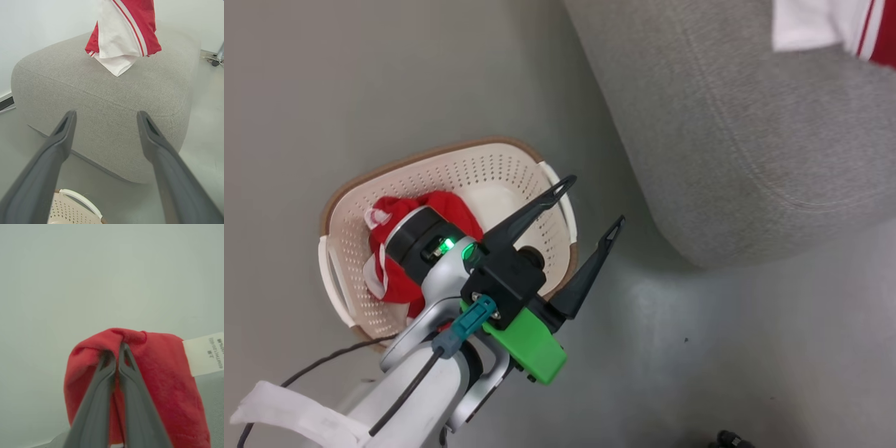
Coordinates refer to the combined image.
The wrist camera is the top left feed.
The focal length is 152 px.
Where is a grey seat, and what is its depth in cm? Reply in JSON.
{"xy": [101, 93], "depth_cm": 35.4}
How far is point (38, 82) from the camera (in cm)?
41.6
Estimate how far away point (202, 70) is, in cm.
129.1
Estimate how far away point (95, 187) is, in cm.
49.9
